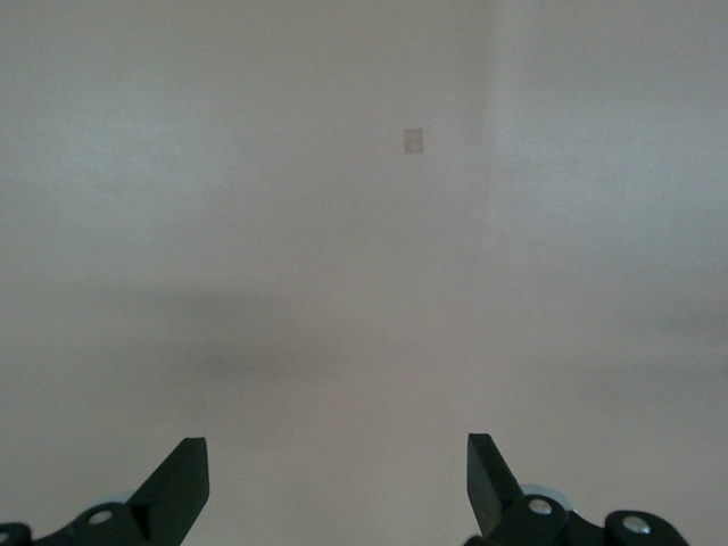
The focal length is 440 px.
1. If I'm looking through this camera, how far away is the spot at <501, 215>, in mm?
It's roughly 540 millimetres from the lens.
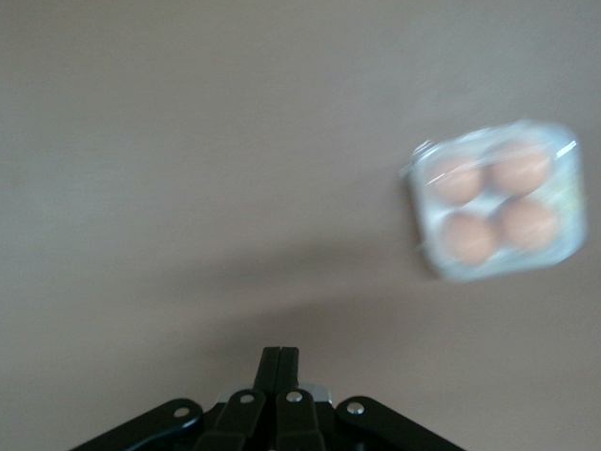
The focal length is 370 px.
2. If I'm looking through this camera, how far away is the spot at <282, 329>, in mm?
It's roughly 355 millimetres from the lens.
